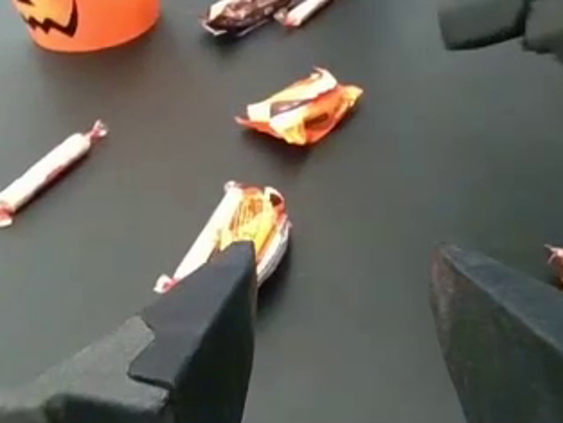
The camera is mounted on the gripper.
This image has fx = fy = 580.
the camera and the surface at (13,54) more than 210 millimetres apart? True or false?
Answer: True
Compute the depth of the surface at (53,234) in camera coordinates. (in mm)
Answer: 321 millimetres
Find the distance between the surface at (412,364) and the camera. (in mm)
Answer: 251 millimetres
